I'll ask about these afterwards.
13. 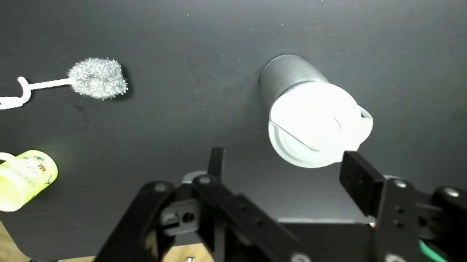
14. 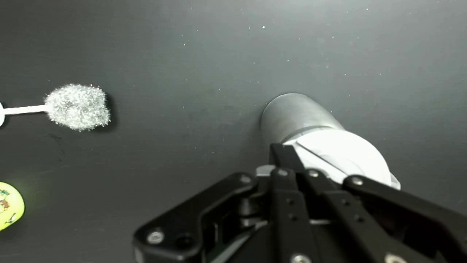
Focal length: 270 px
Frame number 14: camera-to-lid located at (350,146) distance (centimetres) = 18.2
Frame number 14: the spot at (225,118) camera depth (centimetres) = 42.9
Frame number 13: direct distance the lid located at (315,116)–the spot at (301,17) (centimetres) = 26.2
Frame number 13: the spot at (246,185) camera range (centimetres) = 56.5
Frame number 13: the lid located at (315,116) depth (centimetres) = 24.7
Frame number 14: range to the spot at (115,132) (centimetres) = 45.1
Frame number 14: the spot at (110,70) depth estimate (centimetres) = 42.6
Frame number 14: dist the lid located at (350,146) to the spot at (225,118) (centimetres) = 26.6
